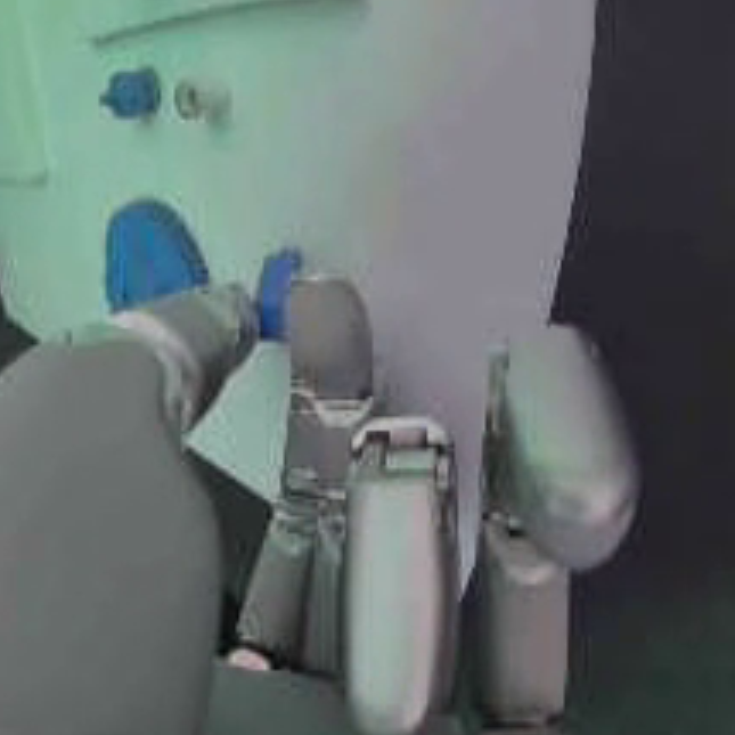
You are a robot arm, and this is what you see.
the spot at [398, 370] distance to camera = 150 mm.
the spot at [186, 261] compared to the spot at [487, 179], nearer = The spot at [487, 179].
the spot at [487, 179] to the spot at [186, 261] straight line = 102 mm.
